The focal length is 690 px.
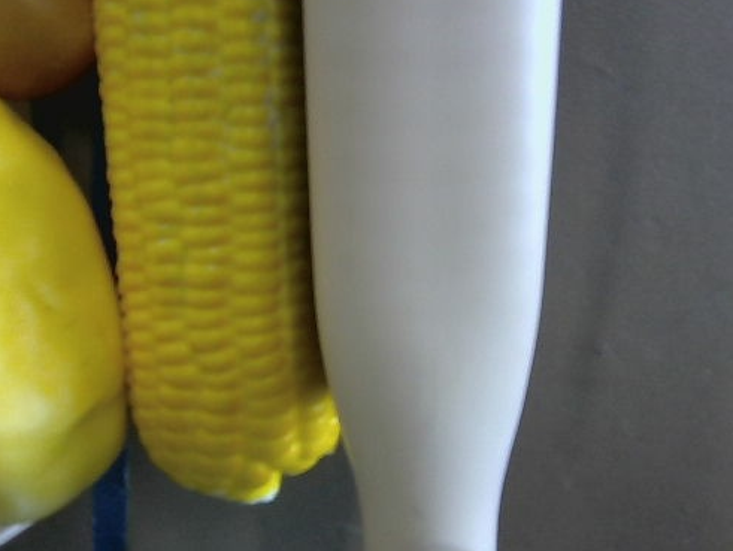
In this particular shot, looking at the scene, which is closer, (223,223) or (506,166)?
(506,166)

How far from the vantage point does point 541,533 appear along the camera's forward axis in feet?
0.649

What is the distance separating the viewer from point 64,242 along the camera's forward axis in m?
0.136

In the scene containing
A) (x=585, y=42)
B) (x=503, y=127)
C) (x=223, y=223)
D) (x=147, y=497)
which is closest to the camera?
(x=503, y=127)

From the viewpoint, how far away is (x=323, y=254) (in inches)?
4.17

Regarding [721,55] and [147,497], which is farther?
[147,497]

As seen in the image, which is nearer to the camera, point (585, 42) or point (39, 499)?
point (39, 499)

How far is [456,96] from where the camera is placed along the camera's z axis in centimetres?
9.2

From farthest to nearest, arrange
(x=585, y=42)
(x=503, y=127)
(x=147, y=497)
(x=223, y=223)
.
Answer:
(x=147, y=497) > (x=585, y=42) > (x=223, y=223) > (x=503, y=127)

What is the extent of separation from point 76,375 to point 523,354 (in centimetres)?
8.4

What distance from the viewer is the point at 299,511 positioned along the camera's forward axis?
19.5 centimetres

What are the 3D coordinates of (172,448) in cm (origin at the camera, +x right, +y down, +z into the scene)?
(-3.8, 3.4, 13.6)

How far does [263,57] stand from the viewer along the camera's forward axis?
0.112 metres

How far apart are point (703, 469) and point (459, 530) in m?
0.120

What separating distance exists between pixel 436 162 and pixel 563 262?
9.2 centimetres

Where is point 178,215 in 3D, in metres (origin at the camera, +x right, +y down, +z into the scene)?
(-0.033, -0.011, 0.122)

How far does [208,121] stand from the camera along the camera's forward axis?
11.6 centimetres

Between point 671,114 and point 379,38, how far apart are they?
10.2cm

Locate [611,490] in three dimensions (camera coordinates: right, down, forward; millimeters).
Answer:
(68, 60, 194)

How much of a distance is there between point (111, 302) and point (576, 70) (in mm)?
117

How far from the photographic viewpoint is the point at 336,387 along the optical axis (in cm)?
10.9

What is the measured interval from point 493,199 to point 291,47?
0.043 meters

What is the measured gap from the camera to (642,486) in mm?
194
